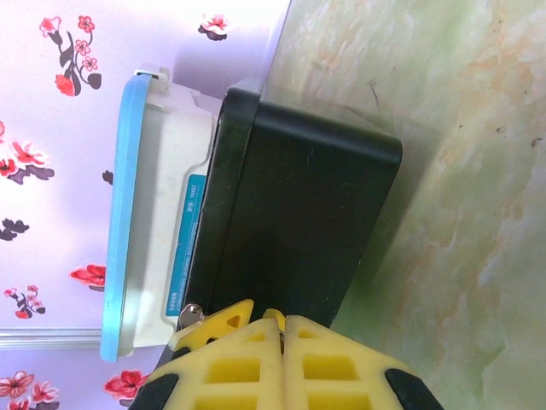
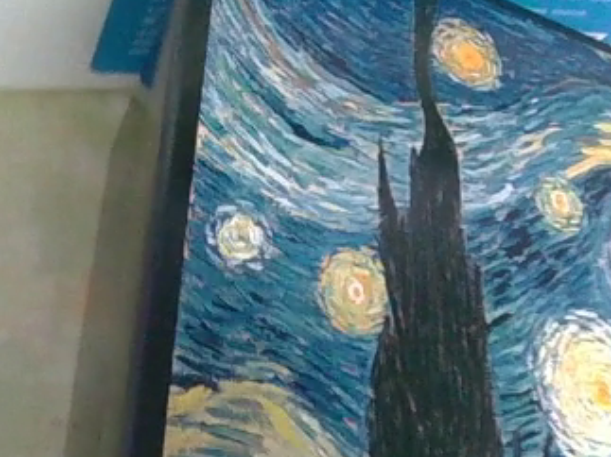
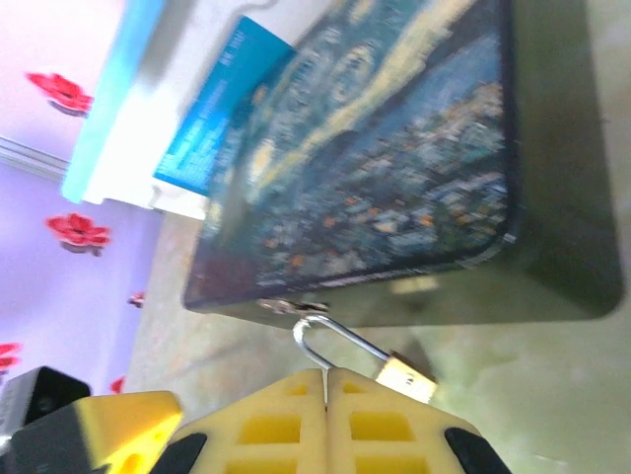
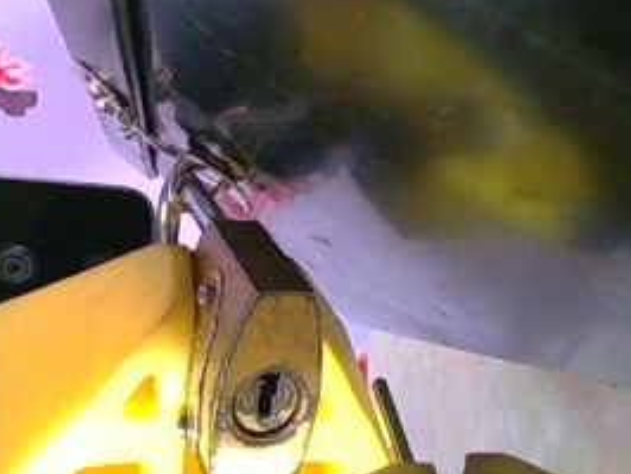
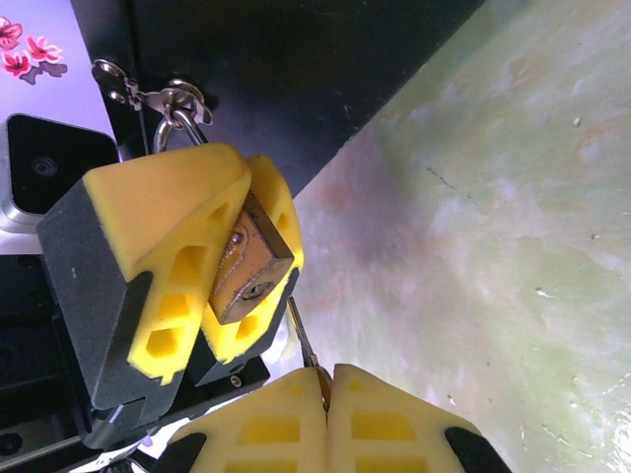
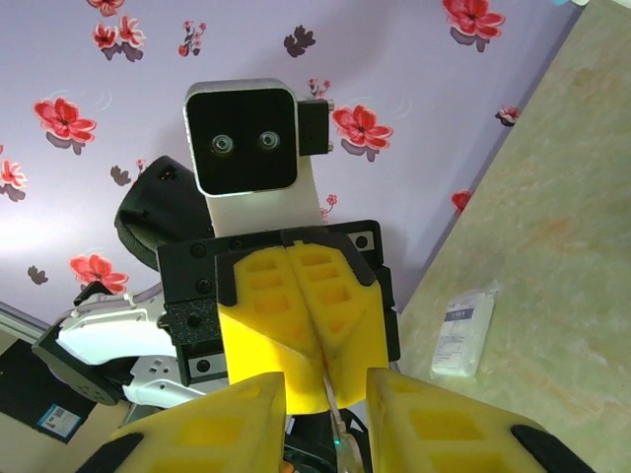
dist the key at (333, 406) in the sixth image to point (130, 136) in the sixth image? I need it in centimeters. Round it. 76 cm.
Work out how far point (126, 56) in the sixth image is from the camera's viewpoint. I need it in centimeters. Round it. 70 cm.
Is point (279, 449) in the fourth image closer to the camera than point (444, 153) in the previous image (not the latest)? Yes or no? Yes.
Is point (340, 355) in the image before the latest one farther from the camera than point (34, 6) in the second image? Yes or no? Yes.
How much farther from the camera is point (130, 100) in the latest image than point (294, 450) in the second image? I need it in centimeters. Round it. 60 cm.
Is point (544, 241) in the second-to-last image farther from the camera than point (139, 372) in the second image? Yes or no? Yes.
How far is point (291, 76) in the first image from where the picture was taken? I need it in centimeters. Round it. 43 cm.
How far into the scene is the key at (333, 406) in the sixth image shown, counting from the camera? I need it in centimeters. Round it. 9 cm.
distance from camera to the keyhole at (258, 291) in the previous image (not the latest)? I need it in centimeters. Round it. 10 cm.
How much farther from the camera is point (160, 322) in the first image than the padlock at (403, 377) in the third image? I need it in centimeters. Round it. 20 cm.
